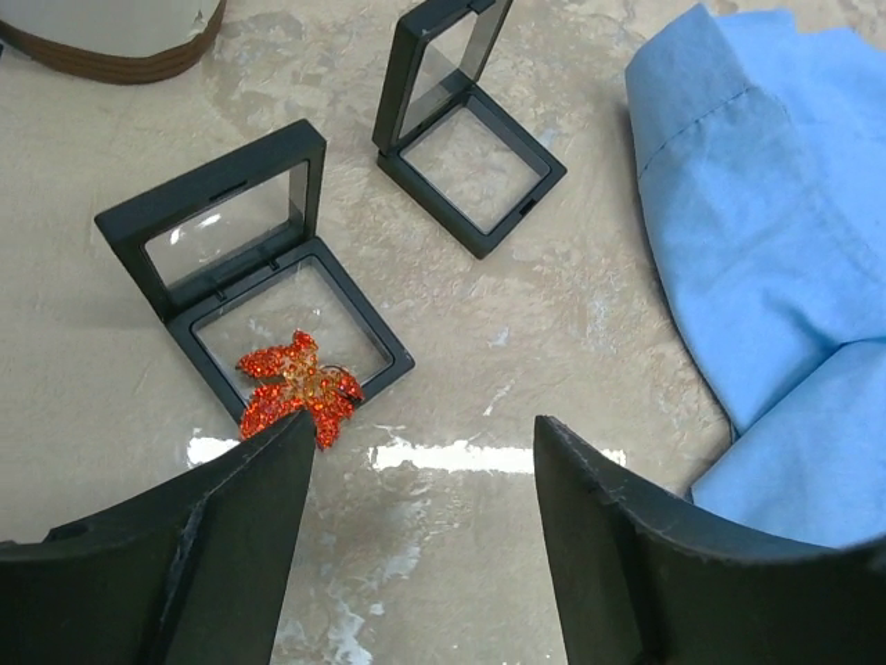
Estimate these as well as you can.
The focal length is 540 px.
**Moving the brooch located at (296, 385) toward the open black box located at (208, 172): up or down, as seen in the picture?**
Up.

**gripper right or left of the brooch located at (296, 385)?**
Right.

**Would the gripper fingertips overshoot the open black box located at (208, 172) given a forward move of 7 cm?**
Yes.

